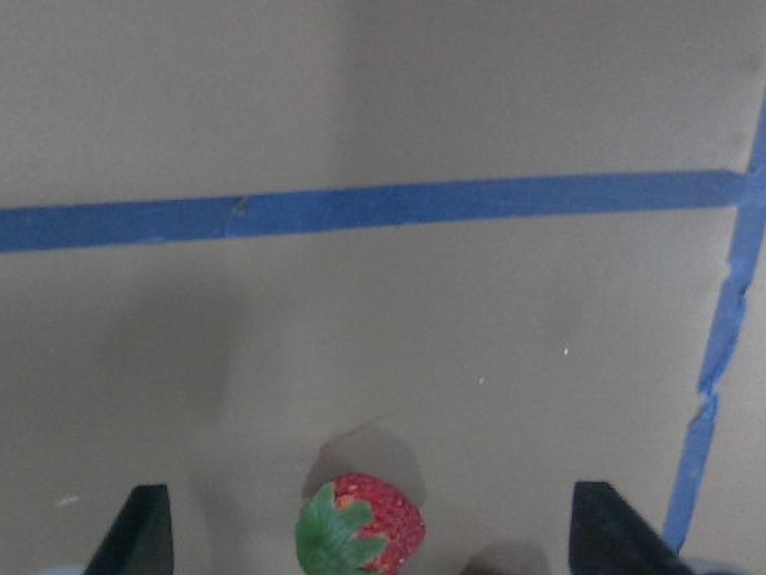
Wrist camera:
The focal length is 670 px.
**Question:** How far am I from the strawberry at (358, 531), measured at the fingertips, in meters? Number only.
**Answer:** 0.011

